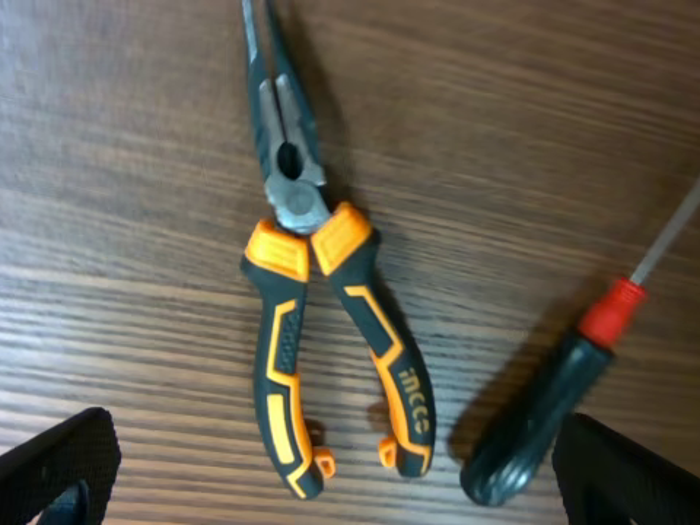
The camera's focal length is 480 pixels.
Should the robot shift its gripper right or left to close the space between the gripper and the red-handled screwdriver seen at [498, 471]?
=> Right
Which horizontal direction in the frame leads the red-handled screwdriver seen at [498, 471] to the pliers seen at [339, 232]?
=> Left
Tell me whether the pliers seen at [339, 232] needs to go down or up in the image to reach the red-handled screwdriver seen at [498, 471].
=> Down
